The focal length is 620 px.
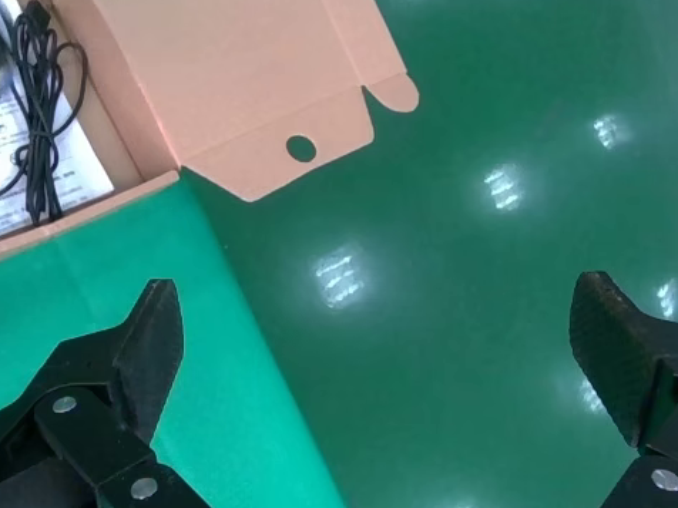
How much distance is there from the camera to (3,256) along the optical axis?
0.38m

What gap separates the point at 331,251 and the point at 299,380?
120 millimetres

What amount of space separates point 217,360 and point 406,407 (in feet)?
0.66

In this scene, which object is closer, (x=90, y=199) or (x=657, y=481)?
(x=657, y=481)

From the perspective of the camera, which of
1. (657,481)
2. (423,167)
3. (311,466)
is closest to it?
(657,481)

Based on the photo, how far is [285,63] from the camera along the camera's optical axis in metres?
0.48

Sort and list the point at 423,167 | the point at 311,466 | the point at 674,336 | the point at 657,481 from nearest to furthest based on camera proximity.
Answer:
1. the point at 657,481
2. the point at 674,336
3. the point at 311,466
4. the point at 423,167

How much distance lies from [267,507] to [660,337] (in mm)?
407

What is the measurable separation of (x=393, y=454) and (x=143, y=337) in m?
0.47

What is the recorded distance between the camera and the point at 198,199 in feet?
1.59

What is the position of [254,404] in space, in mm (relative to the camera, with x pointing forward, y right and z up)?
(476, -65, -116)

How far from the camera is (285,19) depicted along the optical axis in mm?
491

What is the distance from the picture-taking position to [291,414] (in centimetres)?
49.4

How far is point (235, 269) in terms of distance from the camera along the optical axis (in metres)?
0.49

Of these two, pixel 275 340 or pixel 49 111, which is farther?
pixel 275 340

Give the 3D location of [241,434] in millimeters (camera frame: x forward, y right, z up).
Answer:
(464, -73, -136)

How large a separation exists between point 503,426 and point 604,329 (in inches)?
22.04

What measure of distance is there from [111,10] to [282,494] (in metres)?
0.37

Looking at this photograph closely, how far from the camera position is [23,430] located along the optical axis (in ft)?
0.33

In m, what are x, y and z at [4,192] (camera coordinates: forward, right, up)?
(0.396, -0.214, 0.039)

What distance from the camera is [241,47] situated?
463 mm

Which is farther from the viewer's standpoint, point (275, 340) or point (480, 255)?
point (480, 255)

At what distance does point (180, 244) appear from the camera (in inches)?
18.34
